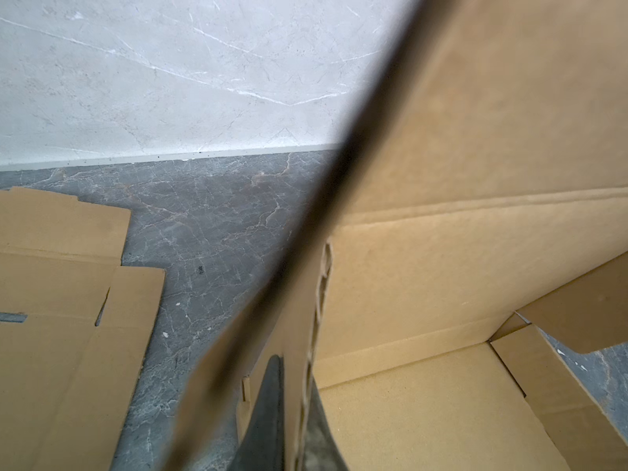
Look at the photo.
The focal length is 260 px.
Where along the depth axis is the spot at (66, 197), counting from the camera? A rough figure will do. 23 centimeters
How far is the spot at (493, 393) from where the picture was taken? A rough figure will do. 29 centimeters
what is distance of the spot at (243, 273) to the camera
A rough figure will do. 28 centimeters
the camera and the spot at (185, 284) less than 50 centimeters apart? yes
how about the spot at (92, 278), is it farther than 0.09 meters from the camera yes
